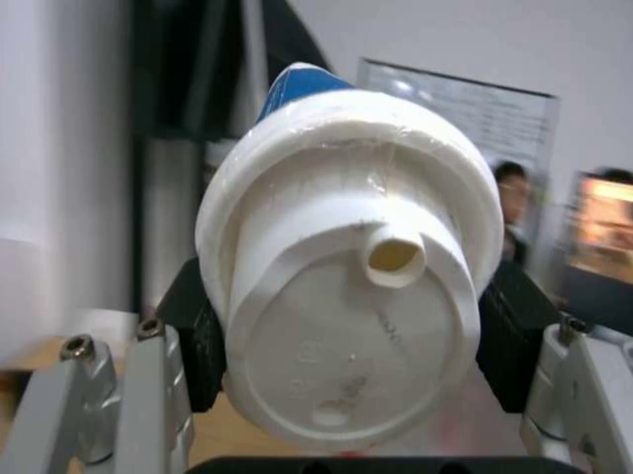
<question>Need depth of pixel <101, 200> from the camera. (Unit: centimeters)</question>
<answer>From the viewpoint of this photo, pixel <101, 200> is 72.6 centimeters away.</answer>
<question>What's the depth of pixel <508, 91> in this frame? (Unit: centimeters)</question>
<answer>Pixel <508, 91> is at a depth of 242.2 centimeters.</answer>
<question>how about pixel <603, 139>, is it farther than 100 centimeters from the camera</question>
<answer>Yes</answer>
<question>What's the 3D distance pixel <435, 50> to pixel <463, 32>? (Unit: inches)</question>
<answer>From pixel <435, 50> to pixel <463, 32> it is 8.9 inches.</answer>
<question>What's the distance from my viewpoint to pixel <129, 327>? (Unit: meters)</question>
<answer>The estimated depth of pixel <129, 327> from the camera is 0.619 meters.</answer>
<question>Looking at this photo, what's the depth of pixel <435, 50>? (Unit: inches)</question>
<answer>The depth of pixel <435, 50> is 95.2 inches.</answer>
